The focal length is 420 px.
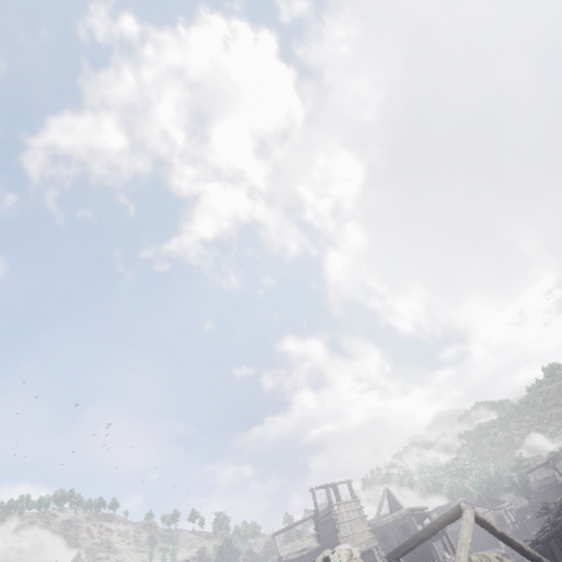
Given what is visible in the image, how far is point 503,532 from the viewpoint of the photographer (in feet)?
55.5

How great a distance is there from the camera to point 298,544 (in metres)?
47.0

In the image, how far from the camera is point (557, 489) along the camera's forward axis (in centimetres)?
6953

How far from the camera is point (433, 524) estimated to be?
58.7ft

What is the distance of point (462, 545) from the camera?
1521cm

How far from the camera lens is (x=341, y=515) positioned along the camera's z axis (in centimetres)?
3859

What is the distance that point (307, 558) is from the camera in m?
45.2

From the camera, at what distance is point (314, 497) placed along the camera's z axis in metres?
41.5

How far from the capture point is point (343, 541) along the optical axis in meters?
37.1
